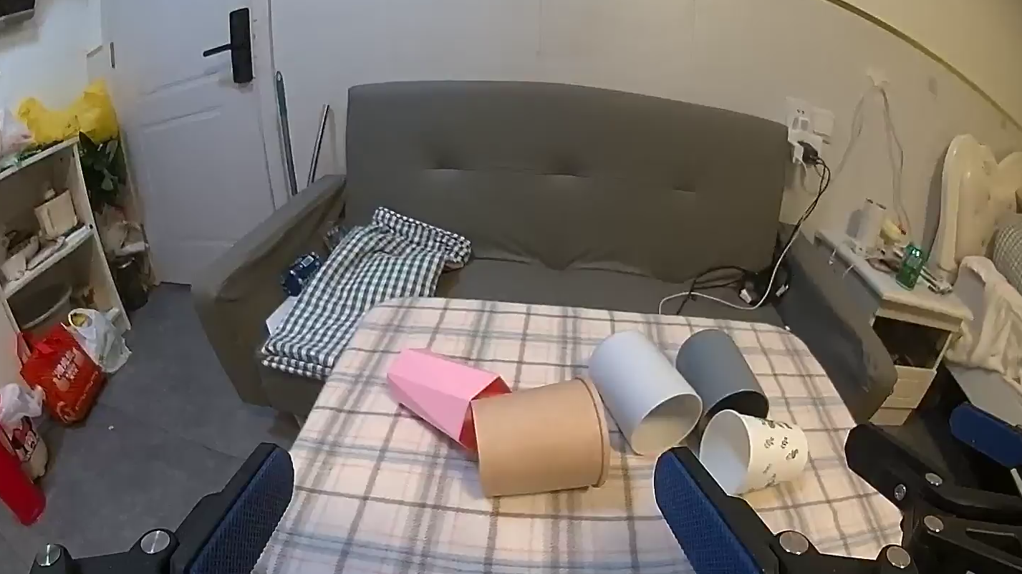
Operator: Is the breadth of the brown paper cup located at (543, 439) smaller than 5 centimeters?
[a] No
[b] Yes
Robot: a
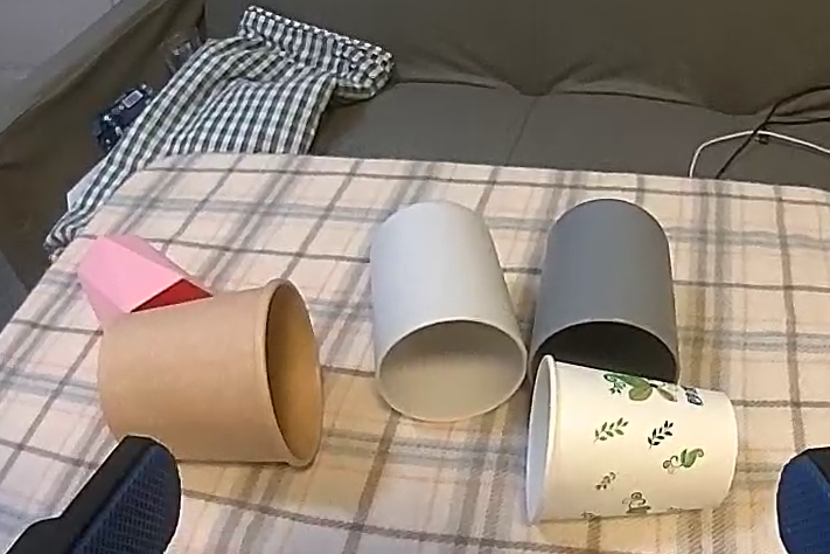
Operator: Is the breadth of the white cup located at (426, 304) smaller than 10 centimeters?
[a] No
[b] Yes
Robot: b
